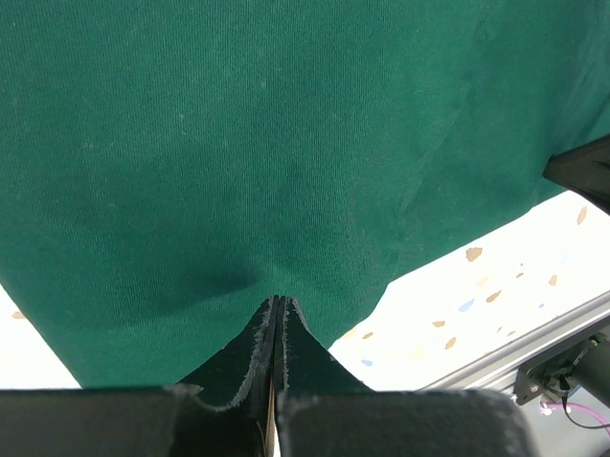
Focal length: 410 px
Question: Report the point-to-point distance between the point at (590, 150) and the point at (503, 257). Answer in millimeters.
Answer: 135 millimeters

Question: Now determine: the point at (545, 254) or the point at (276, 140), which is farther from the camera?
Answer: the point at (545, 254)

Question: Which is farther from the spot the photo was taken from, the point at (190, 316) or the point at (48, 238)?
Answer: the point at (190, 316)

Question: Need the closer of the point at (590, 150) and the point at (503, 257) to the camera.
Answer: the point at (590, 150)

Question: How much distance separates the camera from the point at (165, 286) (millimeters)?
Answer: 167 millimeters

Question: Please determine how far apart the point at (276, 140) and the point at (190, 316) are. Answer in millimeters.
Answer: 84 millimeters

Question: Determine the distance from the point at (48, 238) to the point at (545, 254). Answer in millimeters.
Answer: 390 millimeters

